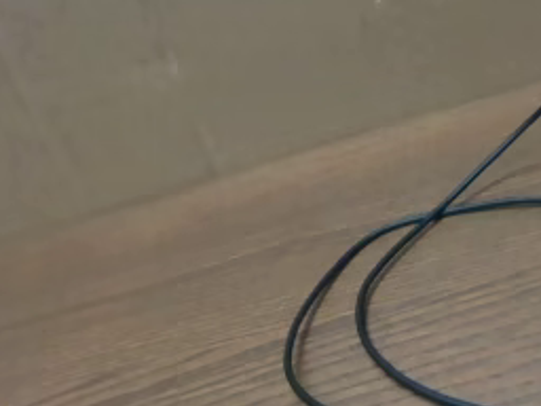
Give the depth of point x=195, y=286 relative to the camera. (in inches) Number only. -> 20.5
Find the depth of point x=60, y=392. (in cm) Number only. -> 46.9
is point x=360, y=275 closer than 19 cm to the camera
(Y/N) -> N
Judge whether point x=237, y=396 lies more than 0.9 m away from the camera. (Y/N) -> N
